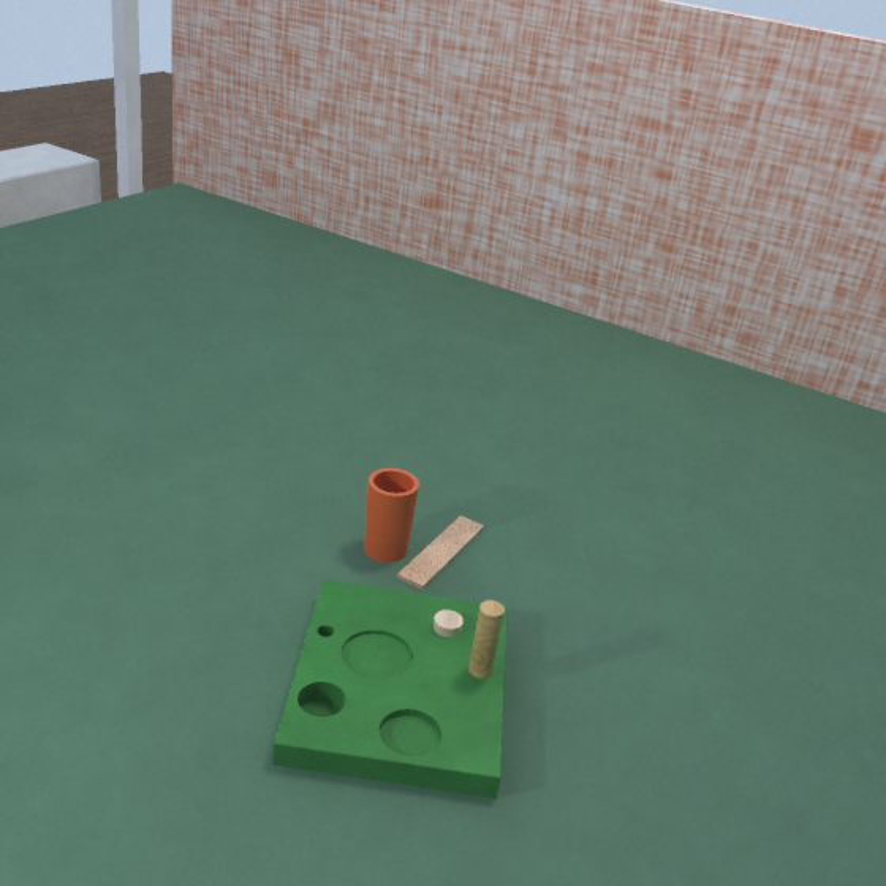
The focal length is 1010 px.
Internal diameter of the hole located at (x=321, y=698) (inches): 1.1 inches
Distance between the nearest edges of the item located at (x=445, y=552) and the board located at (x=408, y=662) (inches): 1.0 inches
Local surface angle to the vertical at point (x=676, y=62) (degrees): 0°
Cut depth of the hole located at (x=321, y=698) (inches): 0.6 inches
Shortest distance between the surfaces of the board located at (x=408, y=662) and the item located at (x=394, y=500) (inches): 2.0 inches
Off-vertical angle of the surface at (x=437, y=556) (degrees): 89°
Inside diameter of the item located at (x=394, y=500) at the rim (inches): 1.1 inches
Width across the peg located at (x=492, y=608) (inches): 0.6 inches
